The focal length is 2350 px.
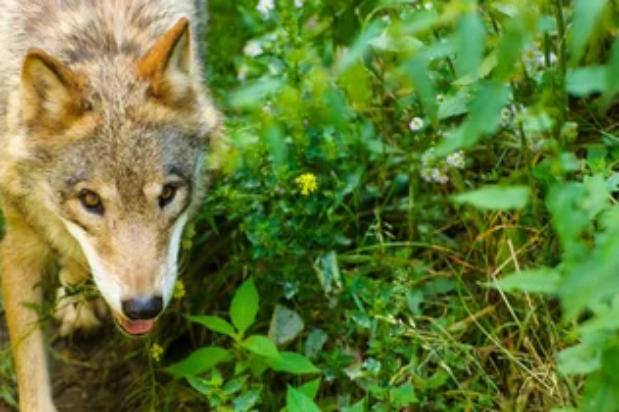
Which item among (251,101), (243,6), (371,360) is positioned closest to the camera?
(251,101)

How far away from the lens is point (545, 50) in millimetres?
7773

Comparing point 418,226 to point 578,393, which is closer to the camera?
point 578,393

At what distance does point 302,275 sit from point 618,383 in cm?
359

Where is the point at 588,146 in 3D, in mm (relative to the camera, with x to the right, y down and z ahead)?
(975, -209, 8259)

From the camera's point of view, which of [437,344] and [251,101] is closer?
[251,101]

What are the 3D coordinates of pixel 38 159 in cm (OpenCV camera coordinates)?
(-92, -16, 797)

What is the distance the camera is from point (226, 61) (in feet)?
36.1

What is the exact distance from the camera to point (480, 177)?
8975mm

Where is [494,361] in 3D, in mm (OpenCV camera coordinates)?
(633, 533, 8094)

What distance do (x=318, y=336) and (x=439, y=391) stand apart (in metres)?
0.59

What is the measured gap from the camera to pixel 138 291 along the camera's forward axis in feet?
24.2

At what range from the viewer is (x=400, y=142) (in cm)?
941

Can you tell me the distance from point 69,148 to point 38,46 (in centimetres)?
80

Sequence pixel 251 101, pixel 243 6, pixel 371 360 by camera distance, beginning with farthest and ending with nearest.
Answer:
1. pixel 243 6
2. pixel 371 360
3. pixel 251 101

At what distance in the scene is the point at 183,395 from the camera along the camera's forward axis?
888cm

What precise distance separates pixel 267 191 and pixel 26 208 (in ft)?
2.95

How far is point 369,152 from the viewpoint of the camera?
9.18 metres

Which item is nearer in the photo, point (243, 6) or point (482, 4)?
point (482, 4)

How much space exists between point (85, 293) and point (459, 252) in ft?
4.61

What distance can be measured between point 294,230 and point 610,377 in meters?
3.50

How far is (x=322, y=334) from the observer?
8493 millimetres

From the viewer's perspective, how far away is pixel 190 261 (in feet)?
31.6
